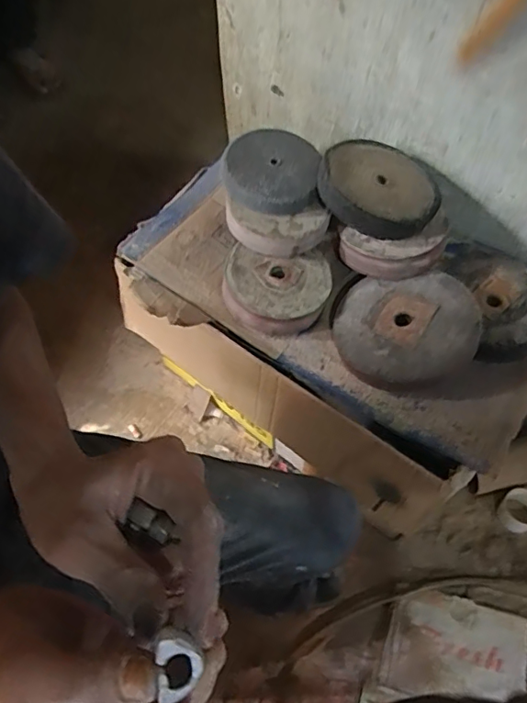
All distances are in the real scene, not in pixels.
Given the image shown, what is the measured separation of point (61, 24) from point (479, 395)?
72.45 inches

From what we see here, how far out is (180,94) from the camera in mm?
1647

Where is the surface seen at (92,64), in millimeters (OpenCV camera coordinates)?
(-575, -963, 1711)

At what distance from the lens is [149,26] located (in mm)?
1729

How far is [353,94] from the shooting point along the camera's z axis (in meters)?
0.76

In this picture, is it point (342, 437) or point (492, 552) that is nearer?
point (342, 437)

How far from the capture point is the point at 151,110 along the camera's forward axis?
1.65 m

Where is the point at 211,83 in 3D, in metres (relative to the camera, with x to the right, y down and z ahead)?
(-0.169, -0.876, 1.662)

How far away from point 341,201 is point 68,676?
23.75 inches

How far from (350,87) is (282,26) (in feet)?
0.44

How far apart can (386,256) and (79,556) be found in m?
0.59

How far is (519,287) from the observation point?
2.357ft

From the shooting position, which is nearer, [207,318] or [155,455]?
[155,455]

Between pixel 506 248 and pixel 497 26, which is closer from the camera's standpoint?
pixel 497 26

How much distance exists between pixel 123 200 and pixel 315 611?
3.362 feet

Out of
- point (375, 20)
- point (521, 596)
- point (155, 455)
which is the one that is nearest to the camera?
point (155, 455)

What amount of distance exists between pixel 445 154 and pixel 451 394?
350 mm

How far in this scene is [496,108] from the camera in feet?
2.13

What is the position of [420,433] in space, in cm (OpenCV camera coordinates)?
(20.2, 10.5, 65.4)

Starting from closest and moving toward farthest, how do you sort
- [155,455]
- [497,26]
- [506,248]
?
[155,455]
[497,26]
[506,248]

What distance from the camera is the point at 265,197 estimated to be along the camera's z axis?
0.70 m

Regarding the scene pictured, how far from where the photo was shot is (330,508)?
501mm

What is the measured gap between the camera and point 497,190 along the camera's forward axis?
73.2 centimetres
